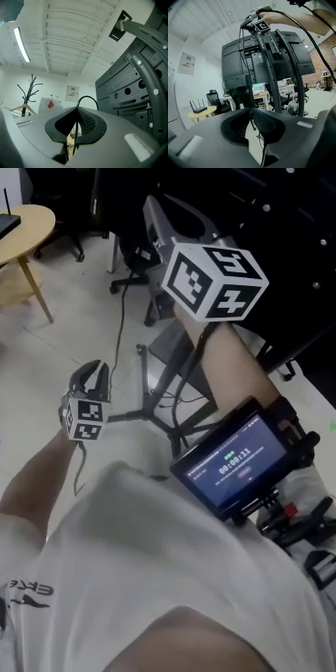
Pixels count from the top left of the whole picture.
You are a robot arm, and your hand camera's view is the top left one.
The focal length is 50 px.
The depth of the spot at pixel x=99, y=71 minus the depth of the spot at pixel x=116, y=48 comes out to 1.0 m.
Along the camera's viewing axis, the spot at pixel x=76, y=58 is 1.6 m out.
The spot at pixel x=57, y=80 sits 1.9 m from the camera.
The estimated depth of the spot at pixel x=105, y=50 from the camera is 1.4 m.
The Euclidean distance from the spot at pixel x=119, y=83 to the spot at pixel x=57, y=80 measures 2.1 m.
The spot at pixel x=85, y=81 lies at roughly 2.2 m from the camera.
